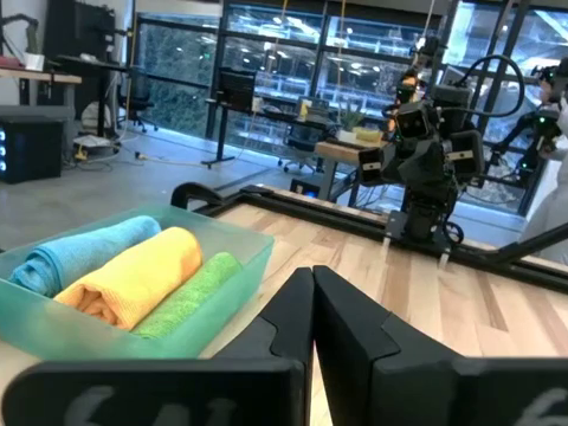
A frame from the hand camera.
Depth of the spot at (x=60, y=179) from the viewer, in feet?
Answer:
11.0
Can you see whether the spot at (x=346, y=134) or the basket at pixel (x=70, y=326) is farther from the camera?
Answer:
spot at (x=346, y=134)
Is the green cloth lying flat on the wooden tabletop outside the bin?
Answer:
No, it isn't.
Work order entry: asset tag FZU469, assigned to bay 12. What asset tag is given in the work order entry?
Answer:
FZU469
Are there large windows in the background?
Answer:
Yes, large dark-framed windows line the back of the room.
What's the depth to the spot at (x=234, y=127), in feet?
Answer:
15.7
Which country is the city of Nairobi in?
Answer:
Nairobi is in Kenya.
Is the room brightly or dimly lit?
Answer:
Brightly lit
